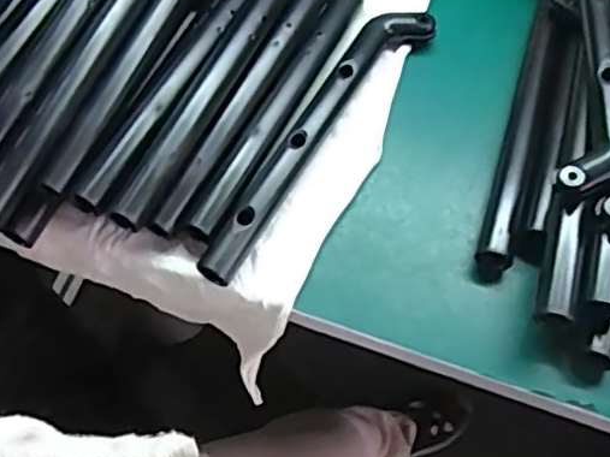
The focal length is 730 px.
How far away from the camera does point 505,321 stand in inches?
17.49

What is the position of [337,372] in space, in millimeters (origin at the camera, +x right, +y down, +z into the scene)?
(49, 219, 1125)

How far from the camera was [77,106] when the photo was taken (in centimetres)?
44.8

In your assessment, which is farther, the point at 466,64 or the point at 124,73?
the point at 466,64

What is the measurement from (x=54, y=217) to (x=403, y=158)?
9.01 inches

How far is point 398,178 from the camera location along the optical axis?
1.580 ft

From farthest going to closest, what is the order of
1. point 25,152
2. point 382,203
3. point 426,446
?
point 426,446 → point 382,203 → point 25,152

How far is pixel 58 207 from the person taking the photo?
456 millimetres

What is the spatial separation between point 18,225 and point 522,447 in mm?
833

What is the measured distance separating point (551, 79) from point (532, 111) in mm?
25

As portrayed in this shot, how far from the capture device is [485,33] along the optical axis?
1.786 feet

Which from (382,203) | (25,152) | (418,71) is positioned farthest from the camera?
(418,71)

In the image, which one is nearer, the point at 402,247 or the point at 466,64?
the point at 402,247

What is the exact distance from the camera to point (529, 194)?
1.482 ft

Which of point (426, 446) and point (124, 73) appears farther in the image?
point (426, 446)

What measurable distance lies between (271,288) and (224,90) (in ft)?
0.430

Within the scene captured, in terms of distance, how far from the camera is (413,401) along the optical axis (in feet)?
3.658

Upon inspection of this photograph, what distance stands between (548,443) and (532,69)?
69.2 cm

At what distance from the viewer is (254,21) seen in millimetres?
484

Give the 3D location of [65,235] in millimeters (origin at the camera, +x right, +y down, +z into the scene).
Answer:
(-152, 4, 462)

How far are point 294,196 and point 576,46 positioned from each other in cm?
21.2

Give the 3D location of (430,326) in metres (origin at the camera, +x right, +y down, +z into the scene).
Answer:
(0.075, 0.059, 0.445)

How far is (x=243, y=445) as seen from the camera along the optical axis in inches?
23.31
